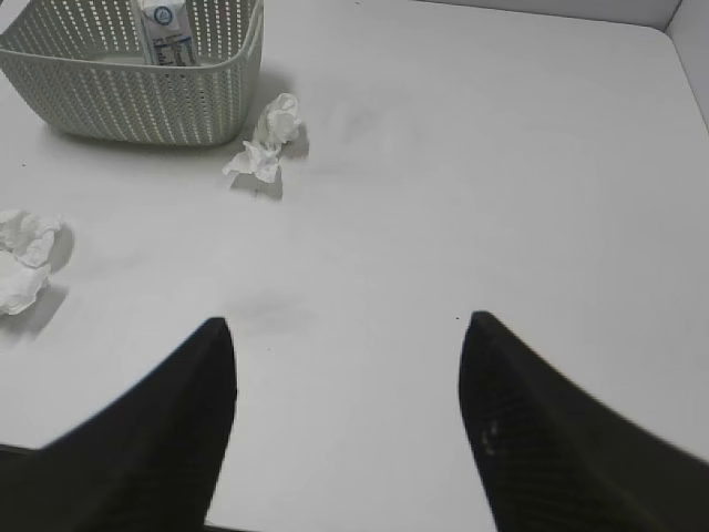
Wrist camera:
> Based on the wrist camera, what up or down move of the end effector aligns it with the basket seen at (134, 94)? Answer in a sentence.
The tool-frame vertical offset from the gripper line to the basket comes out to 5 millimeters up.
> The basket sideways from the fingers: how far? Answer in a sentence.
The lateral move that lines the hand up with the basket is 159 millimeters left.
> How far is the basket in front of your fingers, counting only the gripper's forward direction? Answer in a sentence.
Measured along the approach axis, the fingertips are short of the basket by 332 millimeters.
